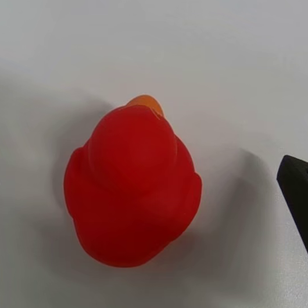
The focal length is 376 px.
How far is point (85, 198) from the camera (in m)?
0.120
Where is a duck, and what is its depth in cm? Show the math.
Location: (132, 189)
Edge pixels: (92, 132), (165, 247)
Apparent span = sqrt((165 - 92)**2 + (247 - 132)**2) = 136 px
Real span ~ 4.4 cm
Distance = focal length * real span / apparent span = 376 * 4.4 / 136 = 12.2 cm
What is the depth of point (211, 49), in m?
0.149
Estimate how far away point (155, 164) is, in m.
0.108
